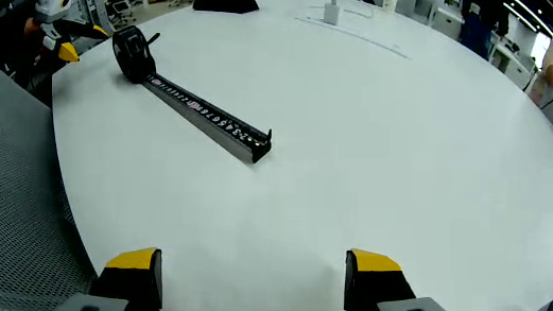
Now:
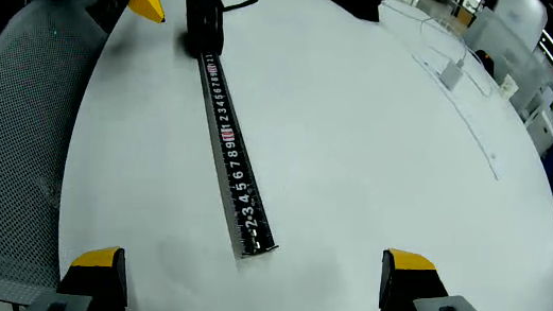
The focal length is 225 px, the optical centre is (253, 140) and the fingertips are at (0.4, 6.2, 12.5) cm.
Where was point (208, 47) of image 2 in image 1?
[145, 72]
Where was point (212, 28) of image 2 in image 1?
[143, 54]
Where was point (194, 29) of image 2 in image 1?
[127, 65]
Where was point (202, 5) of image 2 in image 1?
[127, 40]
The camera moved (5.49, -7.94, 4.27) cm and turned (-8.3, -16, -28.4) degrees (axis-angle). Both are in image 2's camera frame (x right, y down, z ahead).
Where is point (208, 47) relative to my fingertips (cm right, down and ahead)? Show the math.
Same point in image 1: (145, 72)
Lens distortion: too large to triangulate
Depth by eye ≈ 26.9 cm
Right of the camera ≈ -5.9 cm
Down from the camera ≈ -12.1 cm
Offset = (right, down, depth) - fingertips = (-5.9, -12.1, 26.9) - (0.4, 6.2, 12.5) = (-6.3, -18.3, 14.4) cm
Between the fingers? no
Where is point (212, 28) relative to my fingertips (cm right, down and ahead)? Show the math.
Same point in image 1: (143, 54)
Lens distortion: too large to triangulate
Depth by eye ≈ 25.7 cm
Right of the camera ≈ -5.2 cm
Down from the camera ≈ -14.3 cm
Offset = (right, down, depth) - fingertips = (-5.2, -14.3, 25.7) - (0.4, 6.2, 12.5) = (-5.6, -20.5, 13.2) cm
Between the fingers? no
